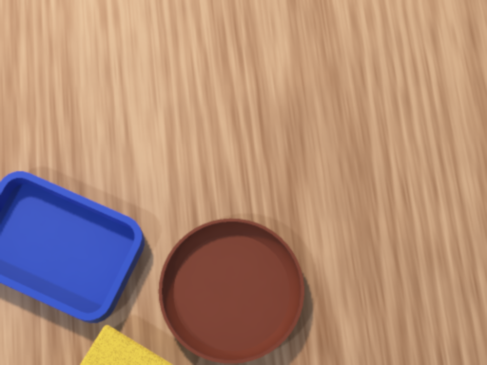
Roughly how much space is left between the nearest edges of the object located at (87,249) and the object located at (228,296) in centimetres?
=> Approx. 2.2 centimeters.
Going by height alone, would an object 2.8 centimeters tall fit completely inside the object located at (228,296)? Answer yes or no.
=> No.
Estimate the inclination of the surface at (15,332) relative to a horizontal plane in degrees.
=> Approx. 0°.
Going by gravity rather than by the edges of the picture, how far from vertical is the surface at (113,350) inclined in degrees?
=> Approx. 90°.
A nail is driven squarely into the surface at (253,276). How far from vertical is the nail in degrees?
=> Approx. 0°.
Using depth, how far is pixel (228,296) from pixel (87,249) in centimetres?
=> Approx. 11.5 centimeters.
